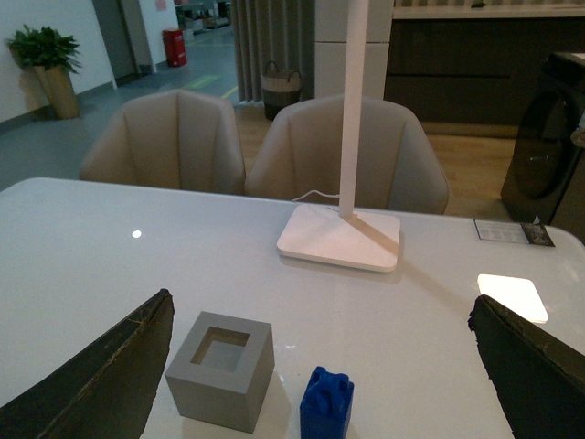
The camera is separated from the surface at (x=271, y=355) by 43.5 cm.
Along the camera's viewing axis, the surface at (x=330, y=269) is 64.8 cm out.
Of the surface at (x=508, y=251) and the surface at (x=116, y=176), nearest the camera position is the surface at (x=508, y=251).
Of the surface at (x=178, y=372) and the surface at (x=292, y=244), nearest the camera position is the surface at (x=178, y=372).
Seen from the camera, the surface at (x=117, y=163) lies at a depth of 98.3 cm.
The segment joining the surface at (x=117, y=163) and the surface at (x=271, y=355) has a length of 77.8 cm.
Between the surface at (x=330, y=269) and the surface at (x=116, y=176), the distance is 67.6 cm.
